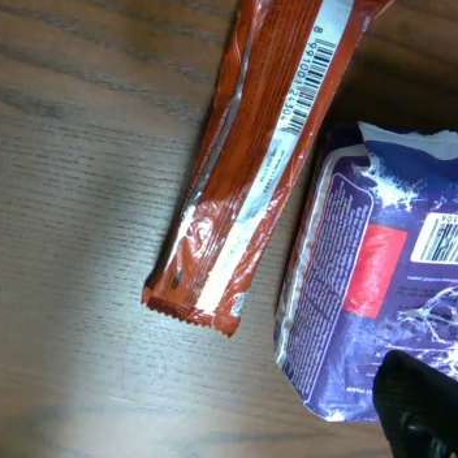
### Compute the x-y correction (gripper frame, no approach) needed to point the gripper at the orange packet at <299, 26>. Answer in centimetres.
Move 4.1 centimetres to the right and 7.0 centimetres up.

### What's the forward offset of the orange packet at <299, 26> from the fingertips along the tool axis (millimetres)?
I'd say 76 millimetres.

